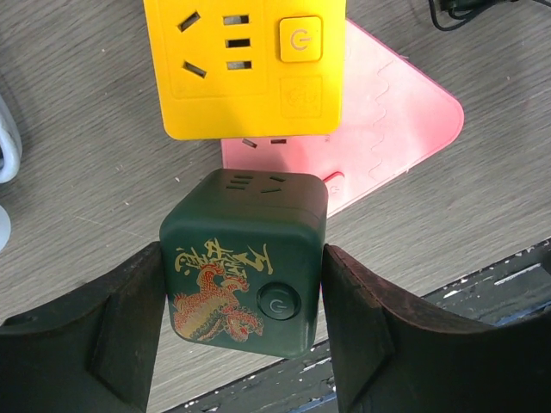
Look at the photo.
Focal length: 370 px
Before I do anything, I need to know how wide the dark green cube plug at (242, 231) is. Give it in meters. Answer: 0.054 m
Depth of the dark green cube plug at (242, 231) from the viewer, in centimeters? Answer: 12.1 cm
